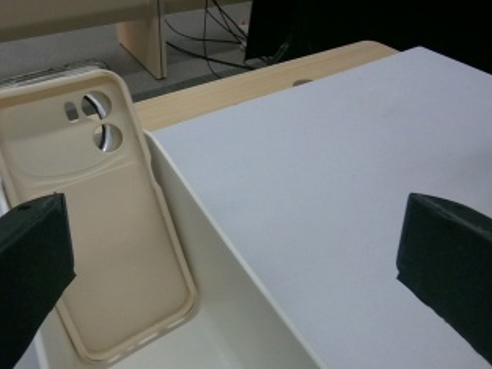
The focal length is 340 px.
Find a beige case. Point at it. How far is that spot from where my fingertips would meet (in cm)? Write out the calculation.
Where the fingertips would meet: pixel (236, 203), depth ~ 11.4 cm
Beige case: pixel (60, 123), depth ~ 20.4 cm
Ahead = object depth - fingertip depth = 20.4 - 11.4 = 9.0 cm
Right of the fingertips ~ -9.7 cm
Down from the fingertips ~ -4.2 cm
Straight-line distance = sqrt(ahead**2 + right**2 + down**2) = sqrt(9.0**2 + (-9.7)**2 + (-4.2)**2) = 13.9 cm
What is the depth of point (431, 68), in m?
0.533
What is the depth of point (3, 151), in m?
0.193
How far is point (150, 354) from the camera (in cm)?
21.8
